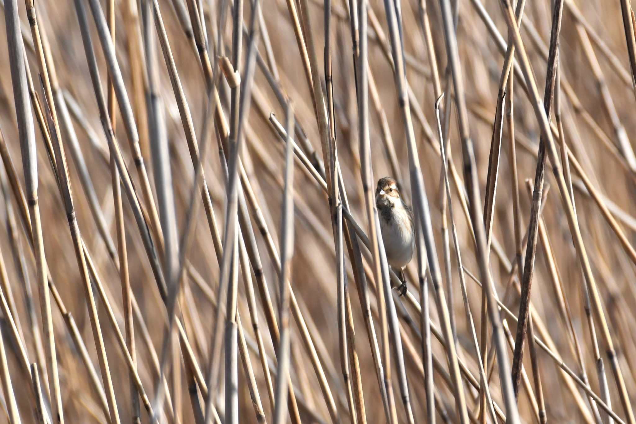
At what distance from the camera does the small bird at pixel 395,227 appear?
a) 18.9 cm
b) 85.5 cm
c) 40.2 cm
b)
